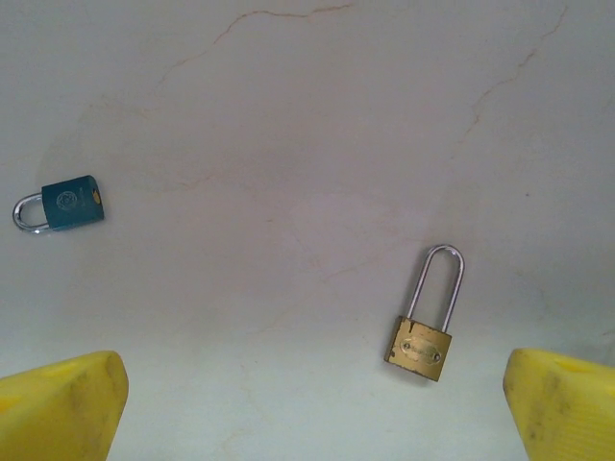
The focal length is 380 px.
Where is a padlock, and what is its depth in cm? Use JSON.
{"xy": [417, 350], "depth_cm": 20.0}
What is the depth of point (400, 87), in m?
0.234
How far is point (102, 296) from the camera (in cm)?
19.8
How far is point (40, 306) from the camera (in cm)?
19.4
